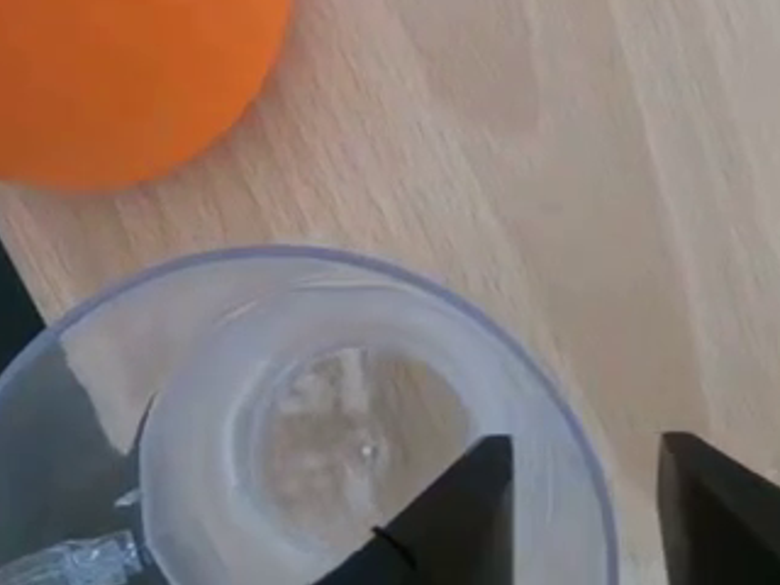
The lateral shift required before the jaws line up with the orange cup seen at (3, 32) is 6 cm to the left.
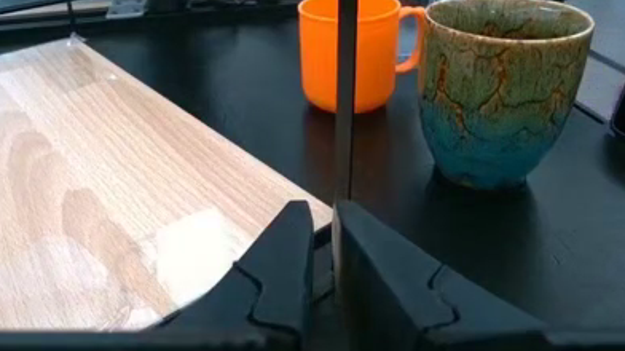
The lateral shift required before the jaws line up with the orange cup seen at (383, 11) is 8 cm to the right.
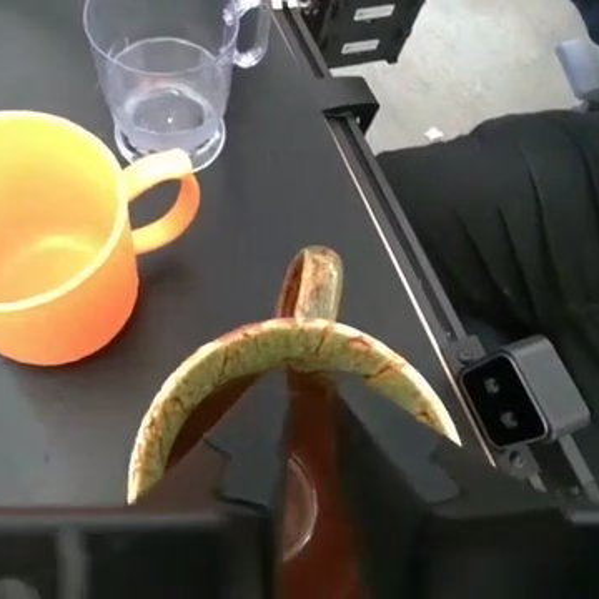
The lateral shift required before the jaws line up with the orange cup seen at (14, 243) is 14 cm to the left.
